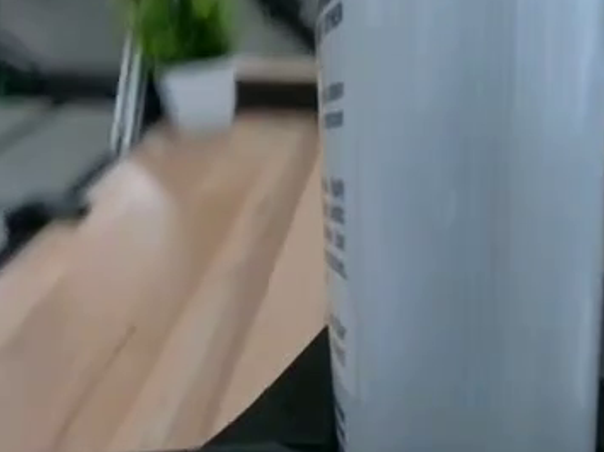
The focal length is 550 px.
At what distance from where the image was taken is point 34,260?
1.353 ft

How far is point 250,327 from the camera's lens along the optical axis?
1.104 feet

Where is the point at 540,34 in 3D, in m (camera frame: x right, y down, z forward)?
(0.022, -0.018, 0.049)

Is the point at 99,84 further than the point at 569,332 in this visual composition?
Yes

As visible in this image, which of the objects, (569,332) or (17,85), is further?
(17,85)

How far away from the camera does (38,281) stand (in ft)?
1.286

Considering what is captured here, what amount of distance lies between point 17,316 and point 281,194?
21.1 cm

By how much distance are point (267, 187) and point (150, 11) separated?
0.640 ft

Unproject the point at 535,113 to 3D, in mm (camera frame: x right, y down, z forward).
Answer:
(22, -11, 50)

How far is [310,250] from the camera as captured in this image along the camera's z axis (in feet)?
1.319

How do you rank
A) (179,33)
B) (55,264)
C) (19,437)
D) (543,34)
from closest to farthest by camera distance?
(543,34), (19,437), (55,264), (179,33)

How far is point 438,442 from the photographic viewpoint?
5.4cm

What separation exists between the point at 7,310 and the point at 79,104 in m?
0.373

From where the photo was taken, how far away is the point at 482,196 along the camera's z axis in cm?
5.1

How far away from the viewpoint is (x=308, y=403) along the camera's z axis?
71 mm

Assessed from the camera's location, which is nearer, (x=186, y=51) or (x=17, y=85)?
(x=186, y=51)

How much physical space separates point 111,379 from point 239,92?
41.6 centimetres

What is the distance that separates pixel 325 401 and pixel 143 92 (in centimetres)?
56.3

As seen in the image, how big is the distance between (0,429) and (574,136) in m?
0.312

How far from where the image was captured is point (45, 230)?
1.469 feet

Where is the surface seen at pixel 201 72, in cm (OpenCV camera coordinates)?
(-9.3, -14.6, 55.4)

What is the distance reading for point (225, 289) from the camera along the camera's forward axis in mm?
369

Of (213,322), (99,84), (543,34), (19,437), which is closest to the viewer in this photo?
(543,34)
